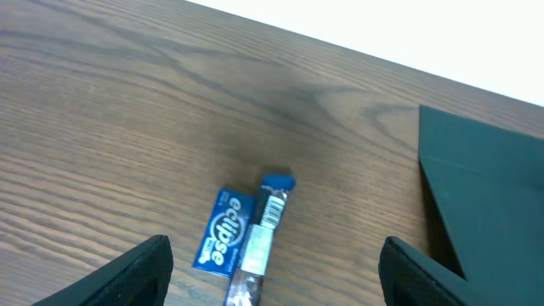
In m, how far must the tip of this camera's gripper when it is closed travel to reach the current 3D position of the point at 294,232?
0.20

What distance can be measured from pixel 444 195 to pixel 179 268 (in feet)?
0.93

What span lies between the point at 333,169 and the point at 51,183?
0.972 ft

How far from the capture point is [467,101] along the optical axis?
38.7 centimetres

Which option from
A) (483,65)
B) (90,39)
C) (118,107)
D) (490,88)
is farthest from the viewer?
(490,88)

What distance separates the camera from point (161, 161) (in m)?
0.30

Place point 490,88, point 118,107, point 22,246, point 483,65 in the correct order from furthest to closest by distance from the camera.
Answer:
point 490,88 > point 483,65 > point 118,107 > point 22,246

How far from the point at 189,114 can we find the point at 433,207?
0.30m

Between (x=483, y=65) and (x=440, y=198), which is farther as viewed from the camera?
(x=483, y=65)

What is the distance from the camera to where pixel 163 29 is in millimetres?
363

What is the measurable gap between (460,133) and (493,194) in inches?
3.43

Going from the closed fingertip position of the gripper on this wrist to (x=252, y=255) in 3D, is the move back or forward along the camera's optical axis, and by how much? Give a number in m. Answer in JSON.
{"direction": "forward", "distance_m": 0.154}

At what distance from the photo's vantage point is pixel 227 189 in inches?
11.65

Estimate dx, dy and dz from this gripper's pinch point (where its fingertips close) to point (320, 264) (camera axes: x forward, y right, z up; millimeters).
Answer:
(185, 47, -79)

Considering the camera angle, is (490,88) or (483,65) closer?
(483,65)

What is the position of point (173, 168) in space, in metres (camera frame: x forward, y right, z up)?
(0.296, -0.108, -0.016)

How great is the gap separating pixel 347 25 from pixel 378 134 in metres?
0.15

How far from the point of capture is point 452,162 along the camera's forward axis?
0.34m

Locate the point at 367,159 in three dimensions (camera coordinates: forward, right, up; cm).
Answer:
(33.2, 11.2, -0.7)

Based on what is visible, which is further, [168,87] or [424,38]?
[424,38]

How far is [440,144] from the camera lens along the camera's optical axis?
35.4cm

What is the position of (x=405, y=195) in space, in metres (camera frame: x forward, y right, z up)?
(0.321, 0.154, -0.048)

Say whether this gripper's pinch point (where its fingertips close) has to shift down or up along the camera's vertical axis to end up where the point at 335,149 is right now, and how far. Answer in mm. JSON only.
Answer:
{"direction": "up", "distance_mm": 39}

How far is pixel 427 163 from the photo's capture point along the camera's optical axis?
0.34 metres

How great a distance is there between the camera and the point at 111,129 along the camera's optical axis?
0.30 m

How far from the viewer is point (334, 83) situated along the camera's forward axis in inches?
14.45

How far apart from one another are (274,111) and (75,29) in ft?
0.90
